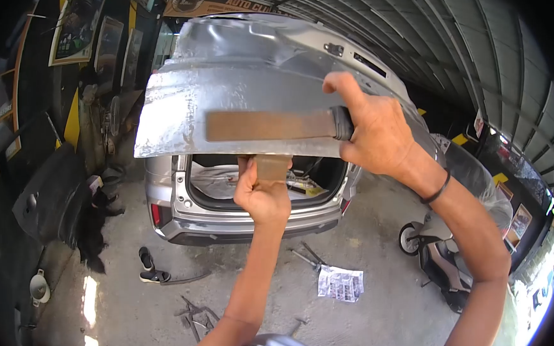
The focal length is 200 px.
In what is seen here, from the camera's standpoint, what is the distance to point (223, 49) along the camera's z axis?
1.180 ft

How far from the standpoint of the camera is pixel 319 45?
48.8 cm

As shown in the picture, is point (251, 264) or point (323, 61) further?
point (323, 61)

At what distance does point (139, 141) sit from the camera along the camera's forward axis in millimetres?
212

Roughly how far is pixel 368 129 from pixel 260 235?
205 millimetres

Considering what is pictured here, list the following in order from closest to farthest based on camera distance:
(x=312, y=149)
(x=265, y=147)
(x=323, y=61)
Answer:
1. (x=265, y=147)
2. (x=312, y=149)
3. (x=323, y=61)

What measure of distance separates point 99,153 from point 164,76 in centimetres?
271.9

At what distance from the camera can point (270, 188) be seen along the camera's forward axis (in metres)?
0.303

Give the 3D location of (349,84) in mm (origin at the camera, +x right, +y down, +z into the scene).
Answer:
(65, -80, 155)

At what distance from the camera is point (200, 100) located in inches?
9.65

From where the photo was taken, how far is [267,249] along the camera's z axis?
0.285 metres

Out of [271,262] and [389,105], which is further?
[271,262]

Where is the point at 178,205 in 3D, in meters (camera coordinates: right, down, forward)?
(-0.570, 0.181, 1.023)

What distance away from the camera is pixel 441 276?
5.877ft

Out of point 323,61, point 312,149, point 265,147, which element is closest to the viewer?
point 265,147

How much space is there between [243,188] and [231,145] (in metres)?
0.060

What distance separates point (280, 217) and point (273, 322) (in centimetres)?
139.1

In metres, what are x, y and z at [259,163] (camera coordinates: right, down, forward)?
(-0.025, -0.014, 0.283)

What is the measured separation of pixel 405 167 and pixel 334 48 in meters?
0.486

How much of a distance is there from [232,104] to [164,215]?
3.227ft

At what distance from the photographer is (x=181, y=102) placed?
0.788 feet

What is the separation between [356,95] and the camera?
155mm
